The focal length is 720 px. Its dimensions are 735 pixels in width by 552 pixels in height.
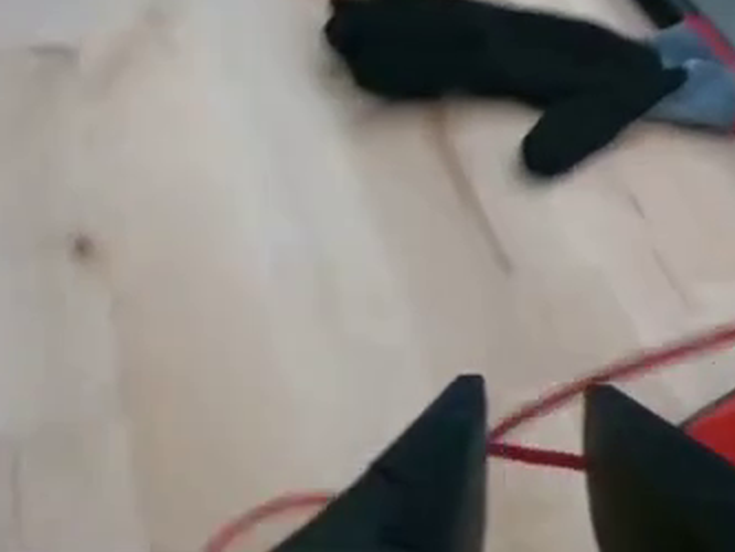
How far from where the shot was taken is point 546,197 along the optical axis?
29.4 cm

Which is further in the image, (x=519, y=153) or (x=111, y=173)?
(x=519, y=153)

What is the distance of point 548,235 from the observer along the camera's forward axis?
280 mm

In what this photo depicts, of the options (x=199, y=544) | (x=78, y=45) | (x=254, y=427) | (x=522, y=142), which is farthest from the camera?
(x=522, y=142)

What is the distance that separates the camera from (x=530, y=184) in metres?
0.30

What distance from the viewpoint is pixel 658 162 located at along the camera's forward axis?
33.0 cm

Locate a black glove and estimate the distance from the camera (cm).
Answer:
(513, 51), 33.2 cm

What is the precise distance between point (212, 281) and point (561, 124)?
16.9cm

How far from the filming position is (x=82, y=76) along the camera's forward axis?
10.97 inches

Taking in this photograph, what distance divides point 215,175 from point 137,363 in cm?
7.9

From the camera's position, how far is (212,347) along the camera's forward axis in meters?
0.22

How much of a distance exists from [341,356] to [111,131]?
117 millimetres

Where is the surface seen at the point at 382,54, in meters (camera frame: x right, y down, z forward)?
(0.007, -0.093, 0.303)

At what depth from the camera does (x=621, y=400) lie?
0.303ft

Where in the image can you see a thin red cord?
[709, 341]

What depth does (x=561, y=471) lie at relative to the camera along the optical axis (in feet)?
0.70

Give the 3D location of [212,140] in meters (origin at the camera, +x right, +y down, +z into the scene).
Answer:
(-0.055, -0.049, 0.272)

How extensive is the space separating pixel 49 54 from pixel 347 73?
0.11 m

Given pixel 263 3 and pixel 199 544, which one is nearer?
pixel 199 544
